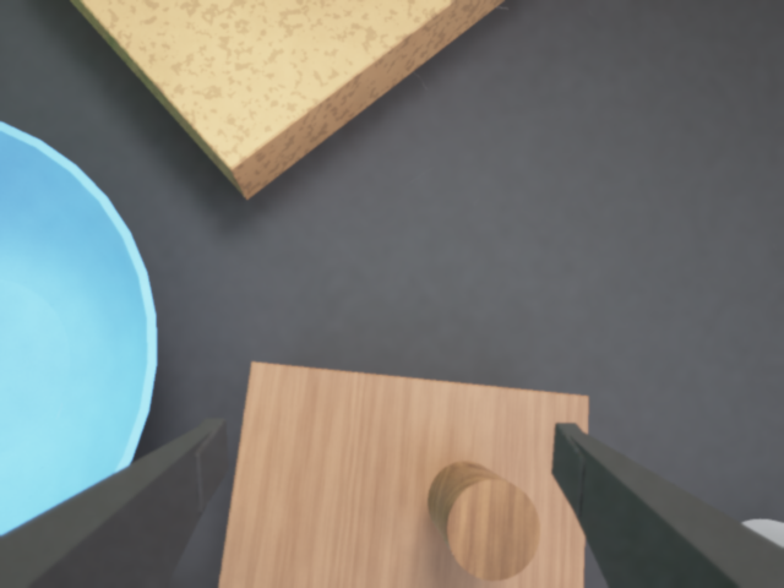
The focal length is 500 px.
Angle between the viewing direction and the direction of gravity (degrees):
11
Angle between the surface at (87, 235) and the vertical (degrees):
40
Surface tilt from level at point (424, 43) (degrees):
90
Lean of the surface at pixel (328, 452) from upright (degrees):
90
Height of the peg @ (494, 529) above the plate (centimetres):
3.3
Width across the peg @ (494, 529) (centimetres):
2.7
